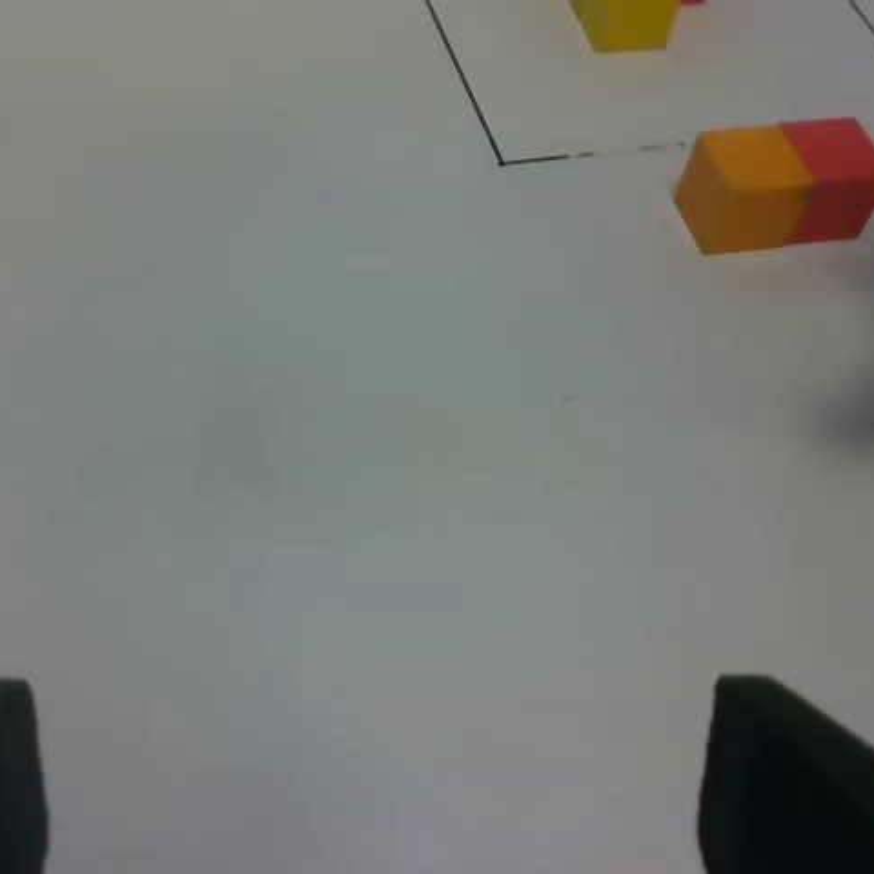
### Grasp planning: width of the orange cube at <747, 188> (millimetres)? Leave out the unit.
61

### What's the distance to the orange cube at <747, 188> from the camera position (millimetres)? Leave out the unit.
479

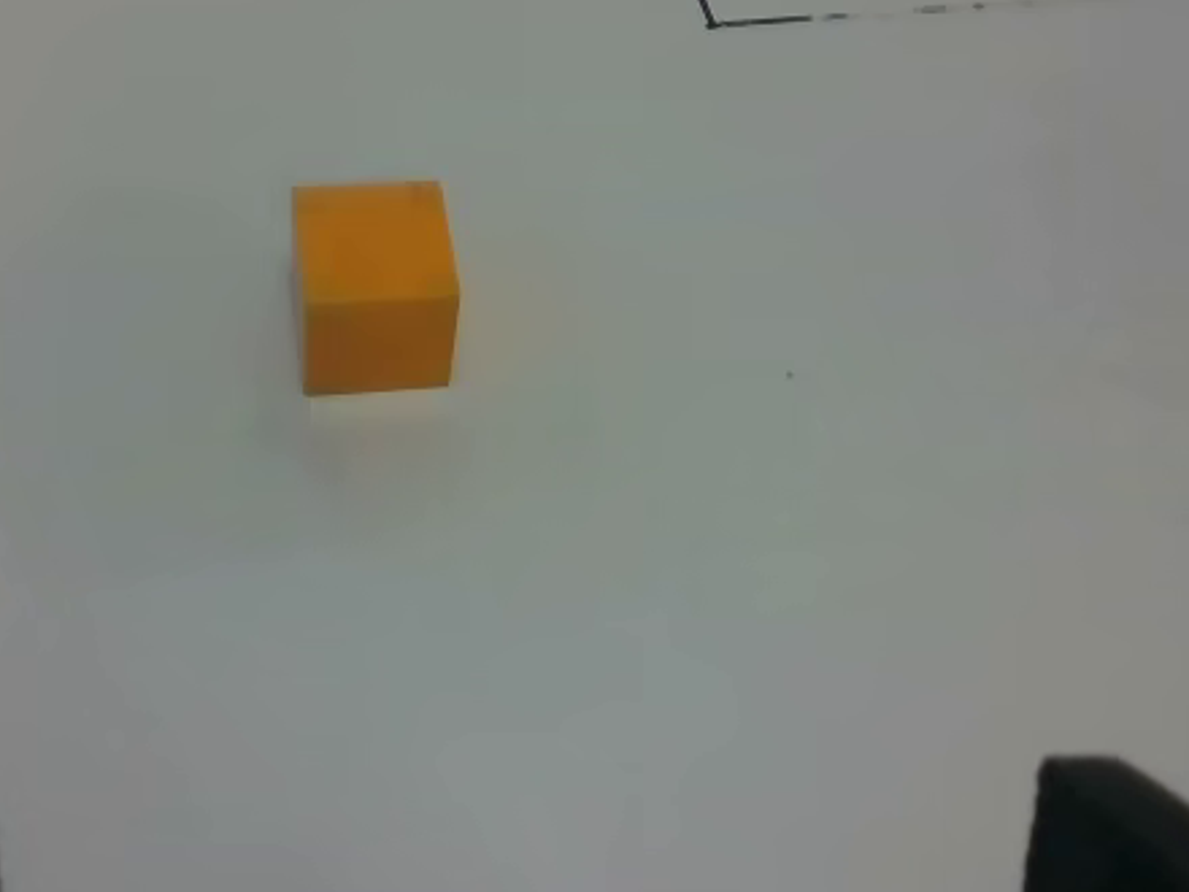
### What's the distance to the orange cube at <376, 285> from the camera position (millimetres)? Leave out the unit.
409

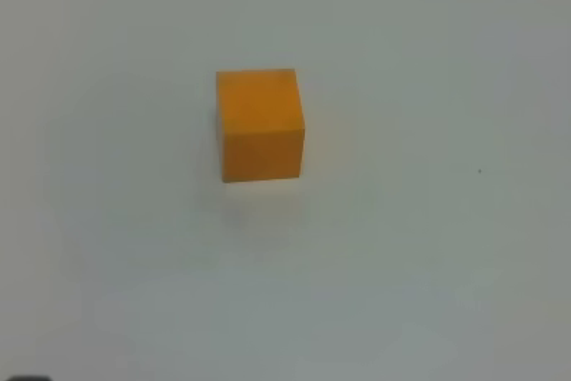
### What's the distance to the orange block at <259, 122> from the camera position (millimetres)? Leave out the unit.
410

